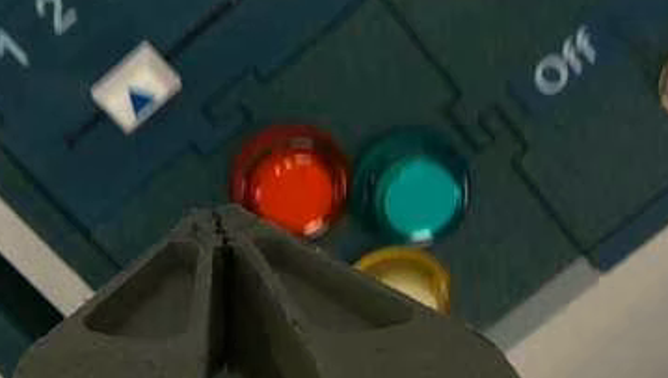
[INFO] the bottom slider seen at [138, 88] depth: 197 millimetres.
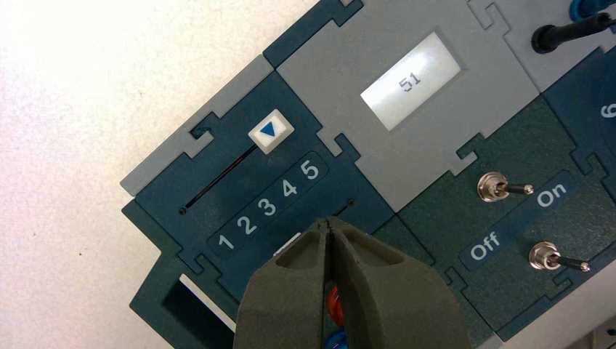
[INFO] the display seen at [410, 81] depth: 161 millimetres.
